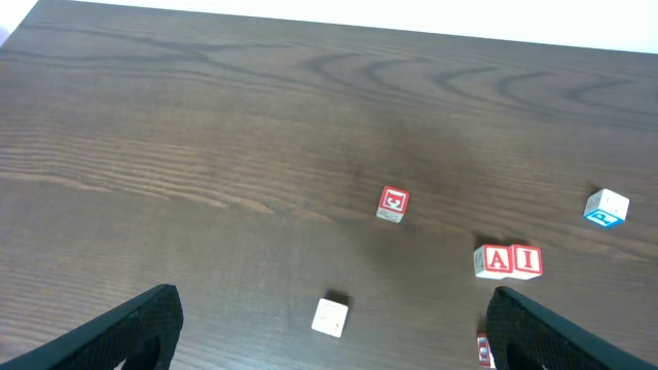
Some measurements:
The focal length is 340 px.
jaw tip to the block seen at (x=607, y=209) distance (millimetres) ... 434
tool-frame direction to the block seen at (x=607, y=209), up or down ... down
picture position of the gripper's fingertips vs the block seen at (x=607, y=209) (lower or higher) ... lower
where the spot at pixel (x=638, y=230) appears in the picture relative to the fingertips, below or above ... above
